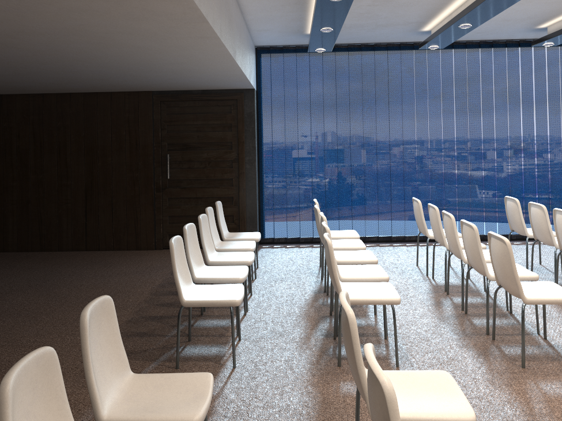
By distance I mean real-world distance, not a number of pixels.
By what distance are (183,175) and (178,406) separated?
5.72 m

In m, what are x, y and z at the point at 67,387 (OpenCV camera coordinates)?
(-1.43, 1.17, 3.58)

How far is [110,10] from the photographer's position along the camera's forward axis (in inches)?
118

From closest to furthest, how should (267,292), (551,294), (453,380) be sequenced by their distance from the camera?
1. (453,380)
2. (551,294)
3. (267,292)

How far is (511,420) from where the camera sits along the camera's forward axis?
10.2 ft

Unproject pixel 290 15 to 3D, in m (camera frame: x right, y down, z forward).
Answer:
(0.12, -2.34, 5.85)

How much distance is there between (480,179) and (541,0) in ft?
10.3

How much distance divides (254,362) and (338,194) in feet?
14.6

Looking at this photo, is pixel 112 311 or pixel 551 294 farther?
pixel 551 294

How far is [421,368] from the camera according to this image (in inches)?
149

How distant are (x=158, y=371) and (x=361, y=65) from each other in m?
5.63

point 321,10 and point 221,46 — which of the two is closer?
point 221,46

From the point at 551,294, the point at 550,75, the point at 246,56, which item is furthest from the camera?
the point at 550,75

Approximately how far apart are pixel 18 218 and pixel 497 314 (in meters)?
6.84

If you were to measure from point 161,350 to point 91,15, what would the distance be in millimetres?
2581

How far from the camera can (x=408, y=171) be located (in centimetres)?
792

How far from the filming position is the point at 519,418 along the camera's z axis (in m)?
3.12

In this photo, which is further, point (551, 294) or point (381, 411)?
point (551, 294)

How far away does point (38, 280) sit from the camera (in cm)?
630

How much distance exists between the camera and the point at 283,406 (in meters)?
3.30

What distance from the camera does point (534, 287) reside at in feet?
13.3

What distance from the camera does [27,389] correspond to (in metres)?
1.82

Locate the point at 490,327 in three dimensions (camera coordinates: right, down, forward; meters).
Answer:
(1.79, 0.98, 4.52)
